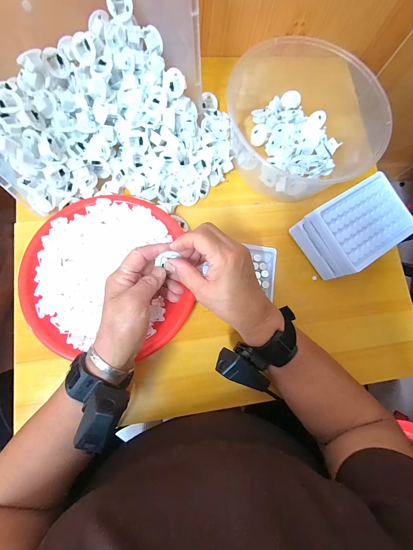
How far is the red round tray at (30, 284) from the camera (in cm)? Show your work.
Edges: (18, 297), (193, 297)
Actual size ≈ 24.4 cm
Apparent size = 193 − 18 = 175 px
Focal length ≈ 250 px
Depth = focal length × actual size ÷ apparent size = 250 × 24.4 ÷ 175 = 34.9 cm
